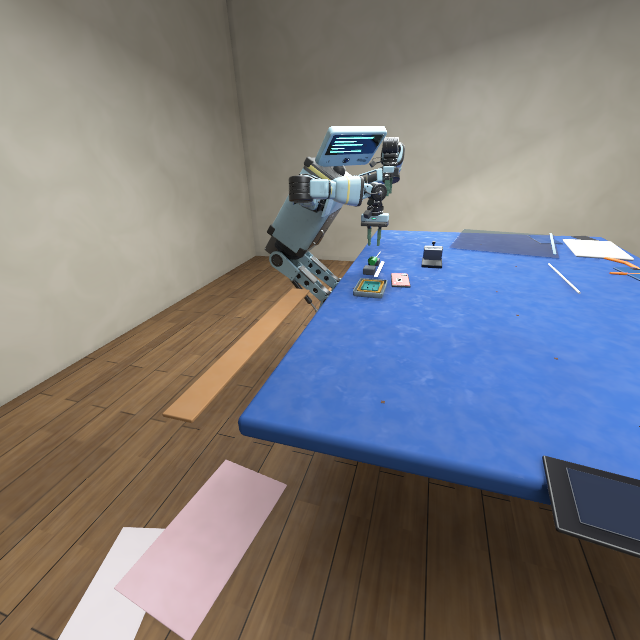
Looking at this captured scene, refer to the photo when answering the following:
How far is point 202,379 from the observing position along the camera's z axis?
2.856 feet

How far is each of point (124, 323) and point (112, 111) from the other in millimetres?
1509

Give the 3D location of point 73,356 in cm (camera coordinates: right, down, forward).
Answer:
(-165.8, 24.6, 227.0)

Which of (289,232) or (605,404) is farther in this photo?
(289,232)

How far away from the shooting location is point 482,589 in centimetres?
104.4

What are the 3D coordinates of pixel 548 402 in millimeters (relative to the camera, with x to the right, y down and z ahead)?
(480, 173, 710)

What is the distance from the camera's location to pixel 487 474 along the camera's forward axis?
565mm

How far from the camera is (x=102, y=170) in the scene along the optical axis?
2327 millimetres

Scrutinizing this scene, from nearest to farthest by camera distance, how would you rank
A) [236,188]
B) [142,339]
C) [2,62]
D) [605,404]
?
1. [605,404]
2. [2,62]
3. [142,339]
4. [236,188]

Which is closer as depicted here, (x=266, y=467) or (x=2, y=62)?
(x=266, y=467)

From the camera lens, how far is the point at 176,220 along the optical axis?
10.032 ft

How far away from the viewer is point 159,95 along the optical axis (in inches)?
107.28

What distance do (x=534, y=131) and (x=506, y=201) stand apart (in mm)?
627

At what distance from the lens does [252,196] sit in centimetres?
420.9

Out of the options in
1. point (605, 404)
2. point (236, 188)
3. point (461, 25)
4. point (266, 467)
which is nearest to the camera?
point (605, 404)

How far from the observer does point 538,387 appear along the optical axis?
0.754 meters

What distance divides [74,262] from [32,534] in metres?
1.612

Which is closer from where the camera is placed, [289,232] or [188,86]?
[289,232]

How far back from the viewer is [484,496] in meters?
1.321

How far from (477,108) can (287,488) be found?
3.601 metres

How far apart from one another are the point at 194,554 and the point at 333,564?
477mm

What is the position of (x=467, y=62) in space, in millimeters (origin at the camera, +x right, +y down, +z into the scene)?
(1332, -2326, 3049)

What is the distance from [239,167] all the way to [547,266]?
3.493 meters
